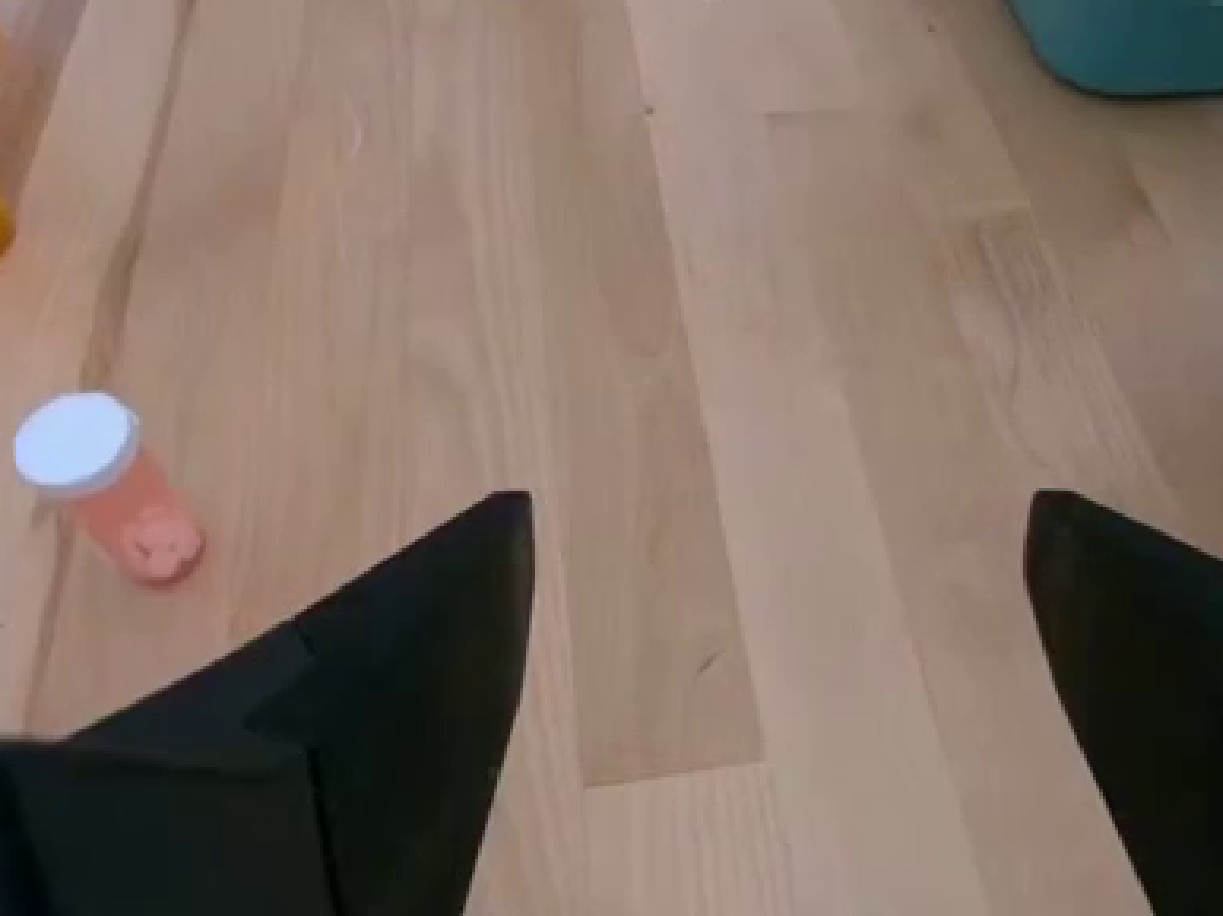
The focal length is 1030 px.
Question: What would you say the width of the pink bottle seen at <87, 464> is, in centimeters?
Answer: 2.4 centimeters

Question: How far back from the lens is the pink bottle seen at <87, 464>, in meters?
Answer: 0.240 meters

